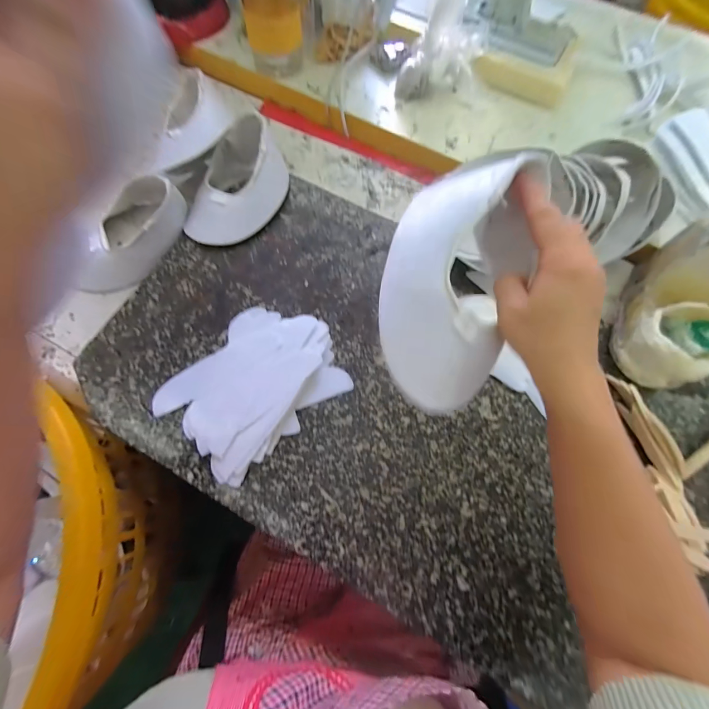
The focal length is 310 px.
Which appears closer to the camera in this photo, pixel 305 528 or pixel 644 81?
pixel 305 528

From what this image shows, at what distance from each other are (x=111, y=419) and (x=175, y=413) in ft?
0.213

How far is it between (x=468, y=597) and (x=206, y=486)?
0.266 meters

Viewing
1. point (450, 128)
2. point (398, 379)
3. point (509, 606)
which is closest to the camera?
point (398, 379)

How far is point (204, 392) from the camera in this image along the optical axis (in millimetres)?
334

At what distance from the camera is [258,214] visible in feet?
1.305

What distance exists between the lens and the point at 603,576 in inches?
8.20

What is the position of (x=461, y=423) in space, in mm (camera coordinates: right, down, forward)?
(113, 73, 334)

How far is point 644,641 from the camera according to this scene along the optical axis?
0.195 meters

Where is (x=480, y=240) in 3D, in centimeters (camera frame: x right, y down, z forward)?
(10.4, -9.5, 26.1)

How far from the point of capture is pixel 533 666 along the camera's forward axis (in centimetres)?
27.3

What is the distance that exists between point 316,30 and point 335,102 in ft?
0.497

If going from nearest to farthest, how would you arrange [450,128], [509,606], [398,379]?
[398,379]
[509,606]
[450,128]

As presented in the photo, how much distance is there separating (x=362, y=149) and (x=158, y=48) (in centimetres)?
40.6

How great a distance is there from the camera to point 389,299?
7.62 inches

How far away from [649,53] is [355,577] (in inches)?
35.14

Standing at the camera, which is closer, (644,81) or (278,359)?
(278,359)

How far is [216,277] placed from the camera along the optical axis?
38.2cm

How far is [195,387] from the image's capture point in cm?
33.7

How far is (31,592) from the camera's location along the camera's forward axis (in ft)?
1.025

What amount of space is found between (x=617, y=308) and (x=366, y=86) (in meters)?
0.497

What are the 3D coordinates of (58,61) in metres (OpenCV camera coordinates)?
(-0.111, -0.110, 0.118)

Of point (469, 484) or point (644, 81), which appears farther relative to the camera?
point (644, 81)
